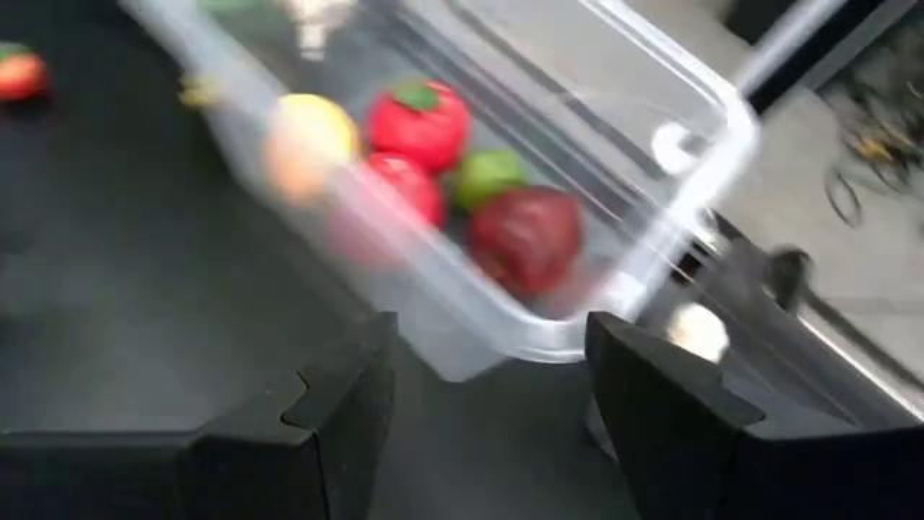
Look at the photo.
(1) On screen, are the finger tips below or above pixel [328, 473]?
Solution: Above
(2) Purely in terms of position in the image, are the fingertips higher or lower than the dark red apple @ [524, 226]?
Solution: Lower
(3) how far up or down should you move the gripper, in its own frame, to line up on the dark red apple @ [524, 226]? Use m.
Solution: down by 0.024
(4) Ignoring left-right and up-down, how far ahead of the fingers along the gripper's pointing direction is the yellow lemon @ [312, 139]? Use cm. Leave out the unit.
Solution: 7.6
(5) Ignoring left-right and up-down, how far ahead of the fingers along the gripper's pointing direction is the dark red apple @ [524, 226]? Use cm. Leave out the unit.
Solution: 16.6
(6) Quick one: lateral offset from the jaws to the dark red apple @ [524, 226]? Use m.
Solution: right by 0.026
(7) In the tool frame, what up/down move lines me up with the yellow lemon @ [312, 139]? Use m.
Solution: up by 0.036
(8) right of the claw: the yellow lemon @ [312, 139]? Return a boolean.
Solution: False
